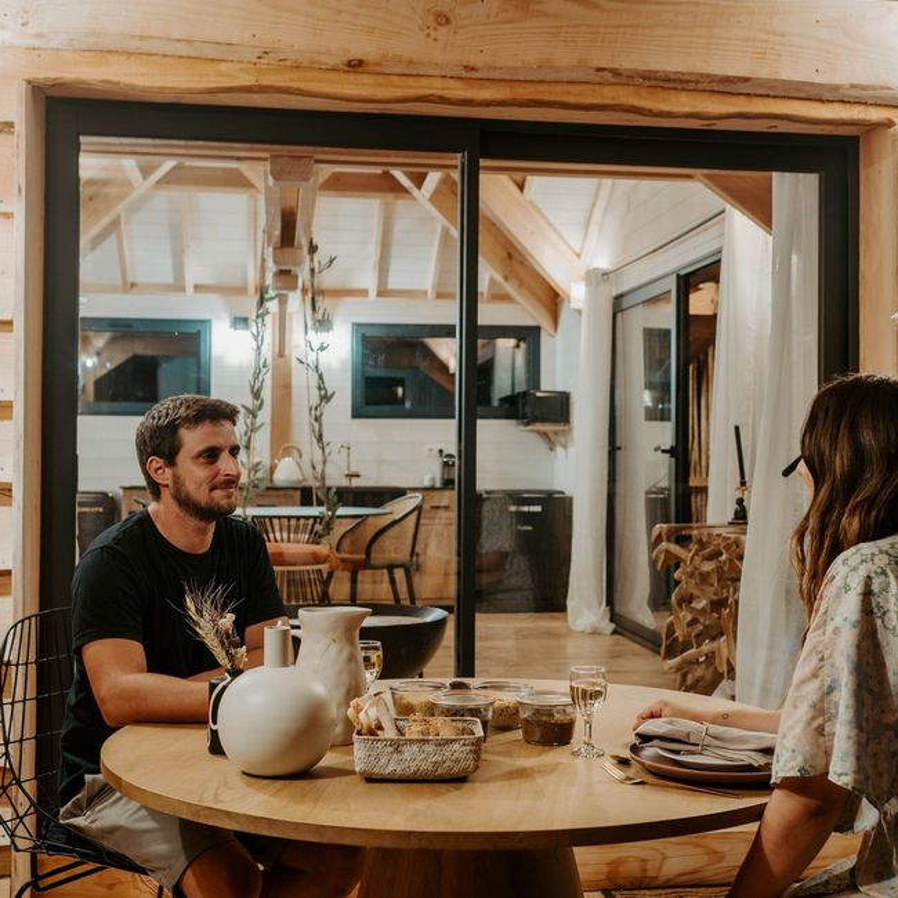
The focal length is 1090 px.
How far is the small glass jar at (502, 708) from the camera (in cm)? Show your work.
Endpoints: (471, 689), (533, 689)
Actual size ≈ 10.5 cm
Apparent size = 533 − 471 = 62 px
Distance = focal length × actual size / apparent size = 1090 × 10.5 / 62 = 184.6 cm
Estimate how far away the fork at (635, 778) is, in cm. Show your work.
Endpoints: (605, 758), (734, 798)
Actual size ≈ 19.0 cm
Apparent size = √((734 − 605)² + (798 − 758)²) = 135 px
Distance = focal length × actual size / apparent size = 1090 × 19.0 / 135 = 153.4 cm
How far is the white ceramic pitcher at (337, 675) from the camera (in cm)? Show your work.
Endpoints: (342, 606), (334, 744)
Actual size ≈ 20.8 cm
Apparent size = √((342 − 334)² + (744 − 606)²) = 138 px
Distance = focal length × actual size / apparent size = 1090 × 20.8 / 138 = 164.3 cm
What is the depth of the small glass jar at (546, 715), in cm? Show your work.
Endpoints: (519, 719), (575, 719)
Actual size ≈ 8.9 cm
Apparent size = 575 − 519 = 56 px
Distance = focal length × actual size / apparent size = 1090 × 8.9 / 56 = 173.2 cm
